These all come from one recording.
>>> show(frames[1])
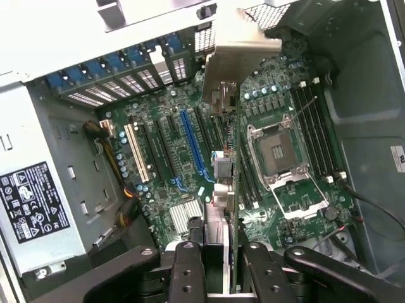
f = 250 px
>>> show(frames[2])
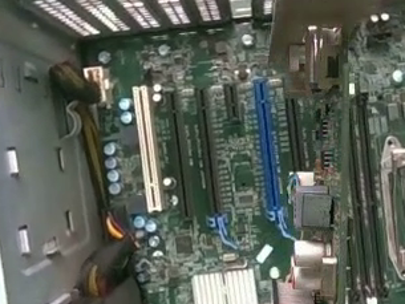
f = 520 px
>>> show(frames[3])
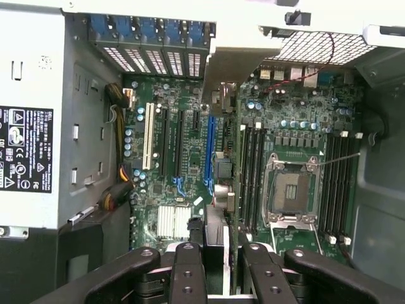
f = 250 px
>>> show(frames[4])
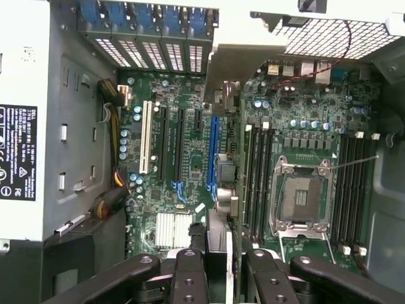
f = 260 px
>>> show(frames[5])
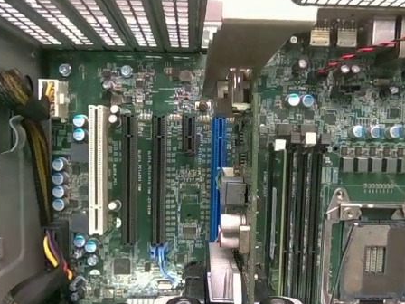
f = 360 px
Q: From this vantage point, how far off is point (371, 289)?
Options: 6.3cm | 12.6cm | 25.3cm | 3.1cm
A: 25.3cm
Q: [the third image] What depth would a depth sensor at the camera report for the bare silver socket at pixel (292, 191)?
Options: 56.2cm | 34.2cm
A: 34.2cm
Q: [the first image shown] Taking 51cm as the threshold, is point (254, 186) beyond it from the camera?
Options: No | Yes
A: No
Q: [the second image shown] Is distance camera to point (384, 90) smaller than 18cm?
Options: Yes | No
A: No
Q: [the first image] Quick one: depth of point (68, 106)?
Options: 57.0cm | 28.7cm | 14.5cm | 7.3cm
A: 28.7cm
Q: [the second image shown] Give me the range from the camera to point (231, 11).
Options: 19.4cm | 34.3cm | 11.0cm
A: 34.3cm
